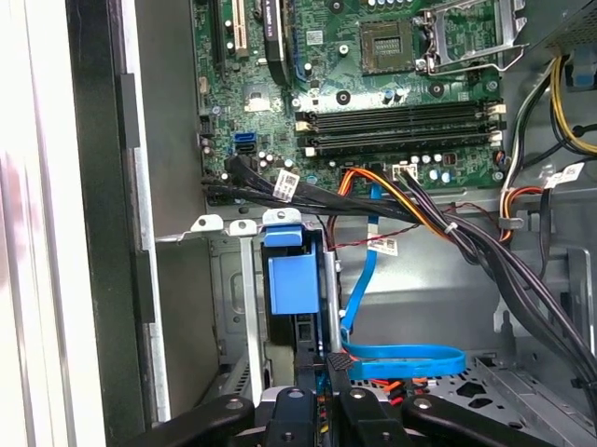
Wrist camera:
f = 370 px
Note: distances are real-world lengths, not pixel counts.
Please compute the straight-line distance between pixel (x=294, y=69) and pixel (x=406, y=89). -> 9.2 cm
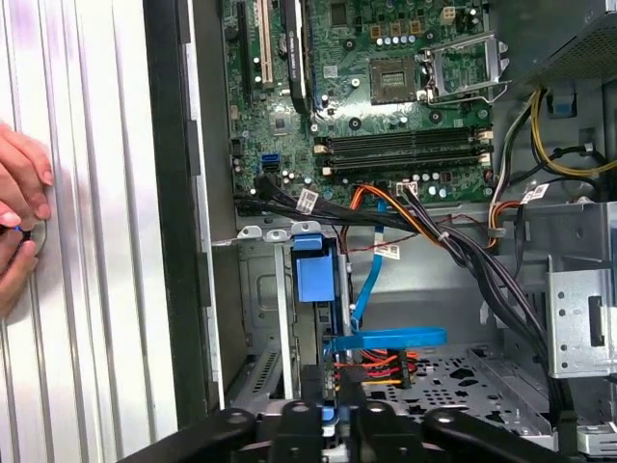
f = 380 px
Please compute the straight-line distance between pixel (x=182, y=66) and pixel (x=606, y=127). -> 37.9 cm
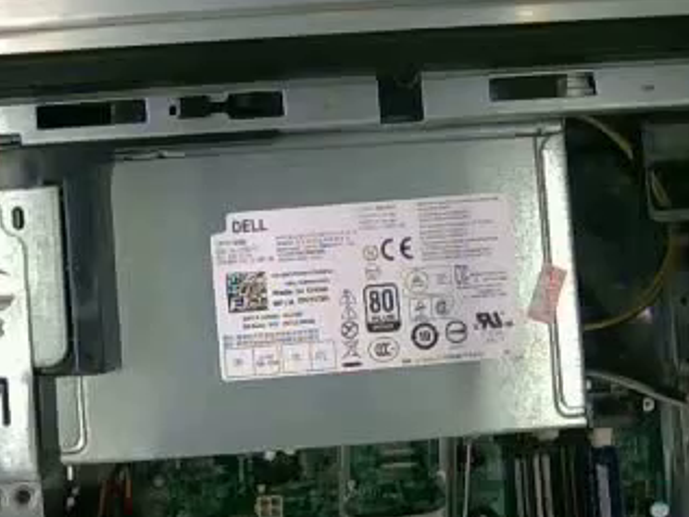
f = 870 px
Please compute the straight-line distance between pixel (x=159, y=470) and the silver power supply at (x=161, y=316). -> 15.4 cm
